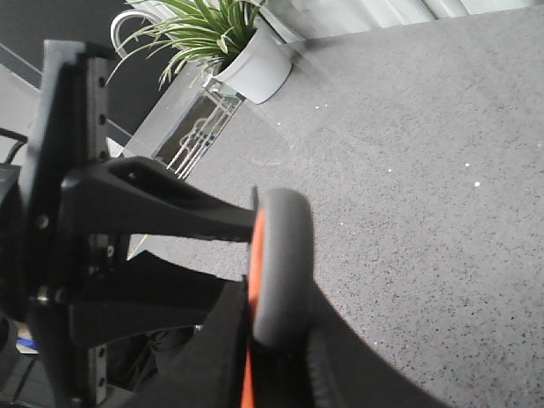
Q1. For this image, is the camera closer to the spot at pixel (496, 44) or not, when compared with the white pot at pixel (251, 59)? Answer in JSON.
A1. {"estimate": true}

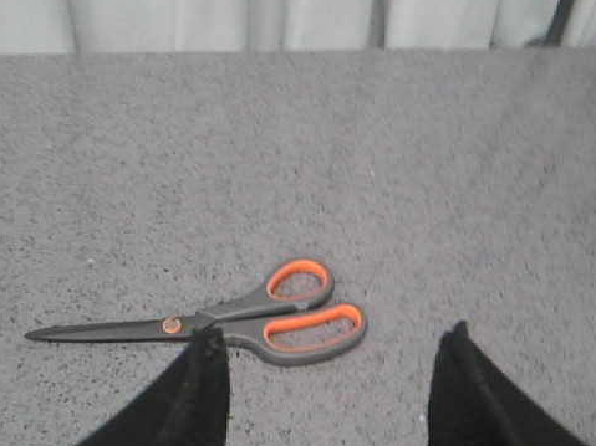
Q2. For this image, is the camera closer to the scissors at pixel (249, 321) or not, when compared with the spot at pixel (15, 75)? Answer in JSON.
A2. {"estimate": true}

